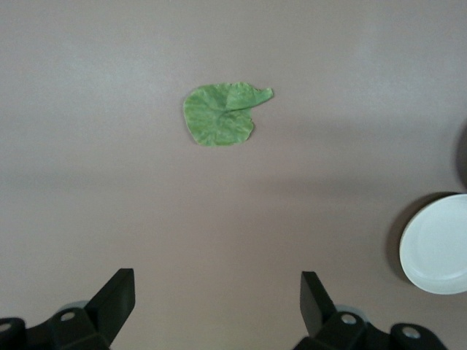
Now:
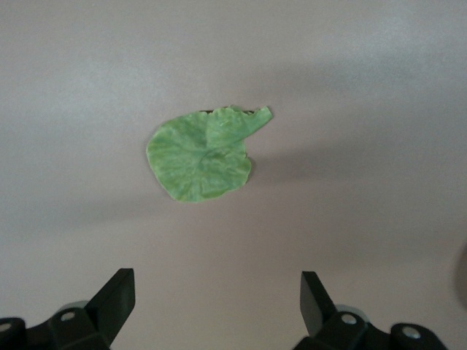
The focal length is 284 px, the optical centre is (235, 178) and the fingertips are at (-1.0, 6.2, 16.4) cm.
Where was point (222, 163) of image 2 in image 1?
[233, 122]
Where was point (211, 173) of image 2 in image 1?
[224, 128]
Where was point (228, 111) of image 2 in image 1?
[245, 84]
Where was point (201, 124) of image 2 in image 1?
[224, 92]
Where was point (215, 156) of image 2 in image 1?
[230, 116]
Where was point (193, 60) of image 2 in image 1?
[226, 48]
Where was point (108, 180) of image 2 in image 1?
[151, 121]
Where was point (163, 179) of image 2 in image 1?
[190, 126]
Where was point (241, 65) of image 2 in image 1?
[257, 57]
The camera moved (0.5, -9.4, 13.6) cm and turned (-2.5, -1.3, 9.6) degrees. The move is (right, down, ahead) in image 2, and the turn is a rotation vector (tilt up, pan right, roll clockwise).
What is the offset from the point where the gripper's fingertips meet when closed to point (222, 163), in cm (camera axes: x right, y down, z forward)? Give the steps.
Same point in image 1: (233, 122)
Lens distortion: small
Without the rotation = (233, 122) rotated by (2.5, 1.3, -9.6) degrees = (229, 110)
Disparity in y = 110 - 163 = -53 px
Pixels from centre = 110 - 178 = -68 px
Depth = (focal length · move down - pixels from centre · move ahead) / disparity = (284 · (-9.4) - (-68) · 13.6) / (-53) = (-2669.6 - (-924.8)) / (-53) = -1744.8 / (-53) = 32.9 cm
Right of the camera = (x - centre x) · depth / focal length = (222 - 235) · 32.9 / 284 = -1.5 cm
Down from the camera = (y - centre y) · depth / focal length = (163 - 178) · 32.9 / 284 = -1.7 cm
Offset = (right, down, depth) - fingertips = (-1.5, -1.7, 32.9) - (-1.0, 6.2, 16.4) = (-0.5, -7.9, 16.5) cm
If I closed now, would that point be between the fingertips? no
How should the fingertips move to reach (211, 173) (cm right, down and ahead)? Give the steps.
Same point in image 1: (224, 128)
Lens distortion: small
Without the rotation = (224, 128) rotated by (2.5, 1.3, -9.6) degrees = (221, 117)
Disparity in y = 117 - 173 = -56 px
Pixels from centre = 117 - 178 = -61 px
Depth = (focal length · move down - pixels from centre · move ahead) / disparity = (284 · (-9.4) - (-61) · 13.6) / (-56) = (-2669.6 - (-829.6)) / (-56) = -1840 / (-56) = 32.9 cm
Right of the camera = (x - centre x) · depth / focal length = (211 - 235) · 32.9 / 284 = -2.8 cm
Down from the camera = (y - centre y) · depth / focal length = (173 - 178) · 32.9 / 284 = -0.6 cm
Offset = (right, down, depth) - fingertips = (-2.8, -0.6, 32.9) - (-1.0, 6.2, 16.4) = (-1.8, -6.8, 16.5) cm
If I closed now, would that point be between the fingertips? no
